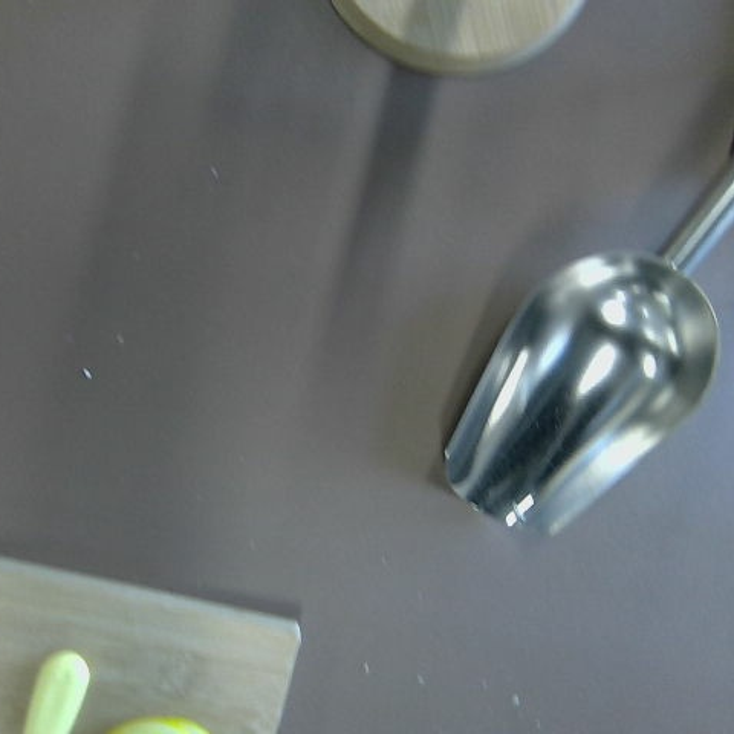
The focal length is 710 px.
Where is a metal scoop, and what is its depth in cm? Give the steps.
Position in the image: (606, 358)
Edges: (590, 257), (708, 383)
Size in pixels = √((708 − 590)² + (383 − 257)²) = 173 px
True size ≈ 8.2 cm
Depth = focal length × true size / size in pixels = 710 × 8.2 / 173 = 33.7 cm
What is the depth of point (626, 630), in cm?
37.2
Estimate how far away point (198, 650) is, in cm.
33.7
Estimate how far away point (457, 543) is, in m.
0.364
